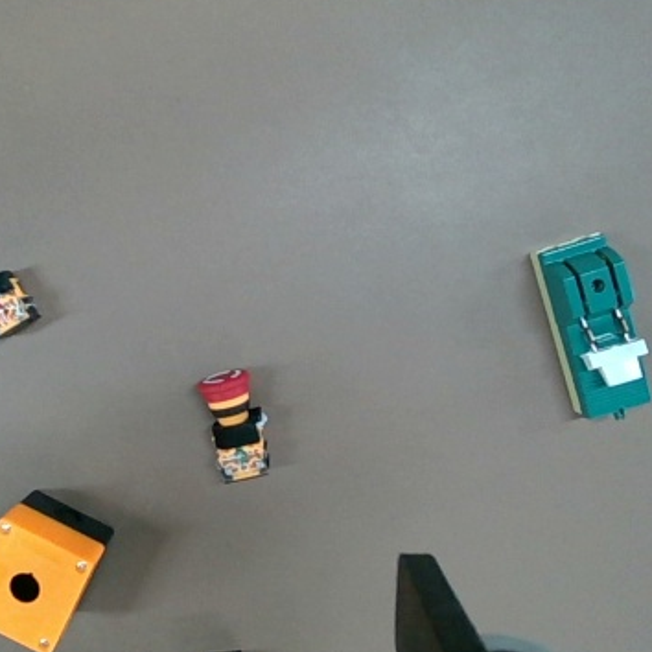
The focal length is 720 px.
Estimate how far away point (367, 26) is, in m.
0.491
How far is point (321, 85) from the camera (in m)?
0.498
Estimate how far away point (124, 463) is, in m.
0.538
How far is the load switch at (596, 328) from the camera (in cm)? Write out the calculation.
Physical size: about 12.4 cm
Opposite edges: (572, 239), (621, 417)
Apparent size = sqrt((621 - 572)^2 + (417 - 239)^2) = 185 px
Distance = focal length * physical size / apparent size = 720 * 12.4 / 185 = 48.3 cm
